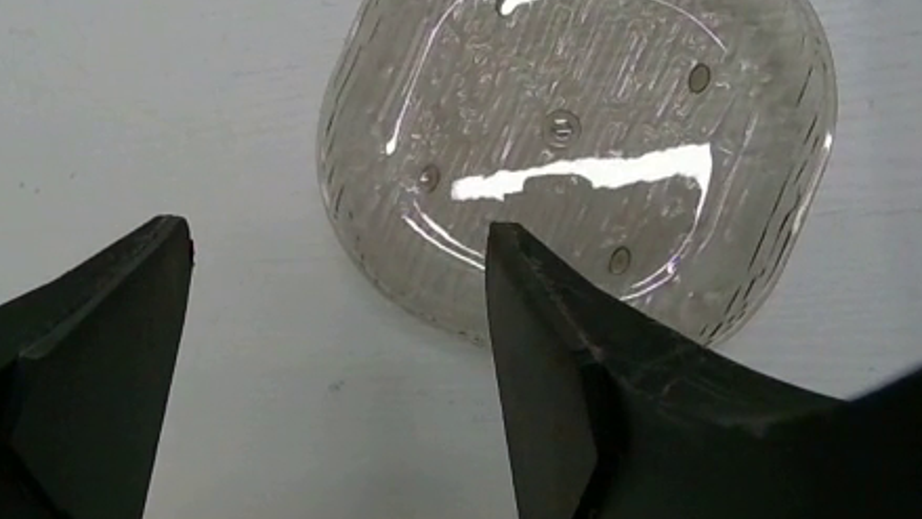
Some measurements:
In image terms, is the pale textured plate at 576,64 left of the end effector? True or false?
false
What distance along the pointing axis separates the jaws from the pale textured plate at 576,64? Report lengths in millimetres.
106
